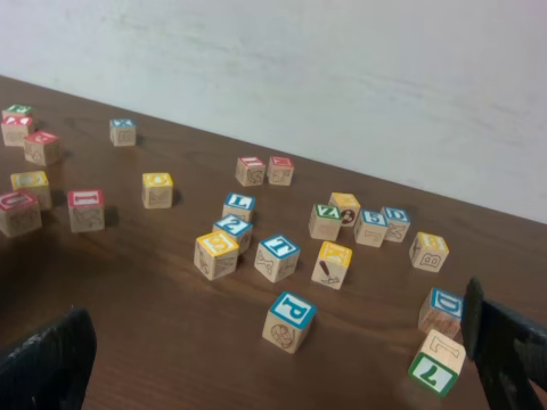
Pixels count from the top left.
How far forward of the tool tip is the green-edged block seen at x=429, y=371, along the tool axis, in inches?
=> 5.3
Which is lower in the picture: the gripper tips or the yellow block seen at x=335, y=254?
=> the gripper tips
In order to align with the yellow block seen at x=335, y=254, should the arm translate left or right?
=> right
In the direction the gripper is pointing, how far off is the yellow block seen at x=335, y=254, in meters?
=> 0.237
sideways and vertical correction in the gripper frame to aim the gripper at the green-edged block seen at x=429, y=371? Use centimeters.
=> 11.9 right; 16.6 down
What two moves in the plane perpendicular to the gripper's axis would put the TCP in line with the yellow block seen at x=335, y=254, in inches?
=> 2.3 right; 4.9 down
